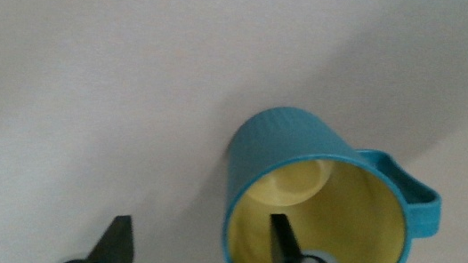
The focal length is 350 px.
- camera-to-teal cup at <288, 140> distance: 164 mm
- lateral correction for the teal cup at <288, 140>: Right
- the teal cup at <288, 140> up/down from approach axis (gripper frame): 41 mm up
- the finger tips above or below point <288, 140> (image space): Below
